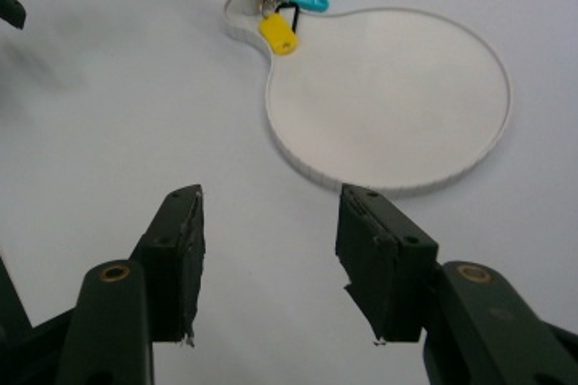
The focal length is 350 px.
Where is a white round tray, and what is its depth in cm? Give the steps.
Position in the image: (382, 97)
Edge pixels: (266, 94), (509, 107)
Apparent size = sqrt((509 - 266)^2 + (107 - 94)^2) = 243 px
True size ≈ 16.8 cm
Depth = focal length * true size / apparent size = 350 * 16.8 / 243 = 24.2 cm
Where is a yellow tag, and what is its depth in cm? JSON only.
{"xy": [278, 34], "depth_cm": 29.8}
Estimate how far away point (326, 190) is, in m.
0.24
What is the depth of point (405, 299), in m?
0.07
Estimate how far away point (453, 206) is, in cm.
22.4
